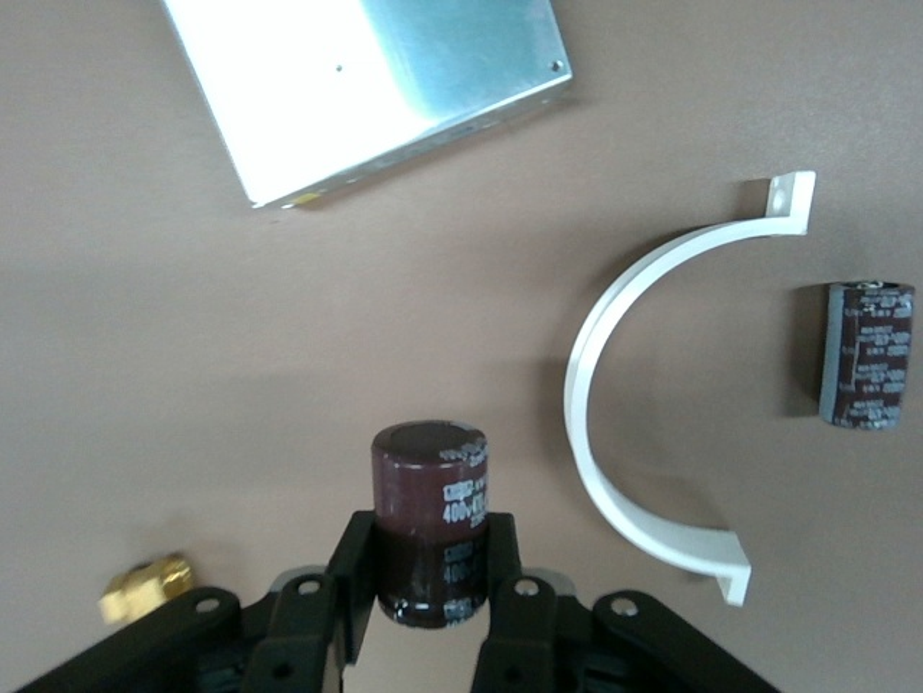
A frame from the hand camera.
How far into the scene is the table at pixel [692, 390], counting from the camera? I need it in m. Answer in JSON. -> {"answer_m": 0.267}
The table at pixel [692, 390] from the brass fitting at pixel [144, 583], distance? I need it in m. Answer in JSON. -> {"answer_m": 0.291}
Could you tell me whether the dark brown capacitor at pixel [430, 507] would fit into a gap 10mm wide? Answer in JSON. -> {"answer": false}
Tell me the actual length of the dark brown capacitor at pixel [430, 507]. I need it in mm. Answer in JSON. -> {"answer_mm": 53}
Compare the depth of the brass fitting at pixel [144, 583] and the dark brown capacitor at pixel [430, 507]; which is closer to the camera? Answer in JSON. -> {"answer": "dark brown capacitor"}
